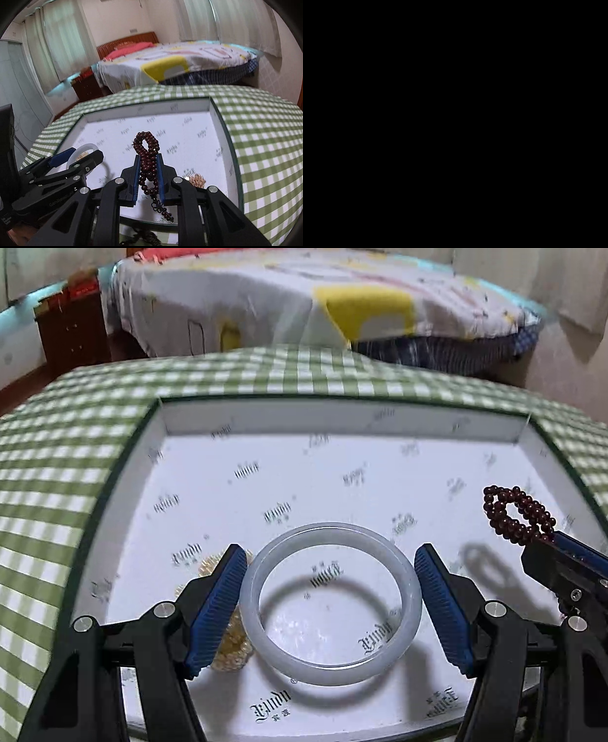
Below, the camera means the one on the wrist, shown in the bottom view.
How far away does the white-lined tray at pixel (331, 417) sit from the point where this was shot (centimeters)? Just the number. 22.0
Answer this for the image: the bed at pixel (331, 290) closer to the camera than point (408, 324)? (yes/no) Yes.
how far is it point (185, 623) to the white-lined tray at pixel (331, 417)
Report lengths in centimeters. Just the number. 18.1
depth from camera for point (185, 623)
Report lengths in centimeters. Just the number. 7.5
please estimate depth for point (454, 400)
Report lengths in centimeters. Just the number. 26.7
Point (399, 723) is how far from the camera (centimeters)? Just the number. 10.1
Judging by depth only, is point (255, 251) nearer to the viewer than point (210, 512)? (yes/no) No.
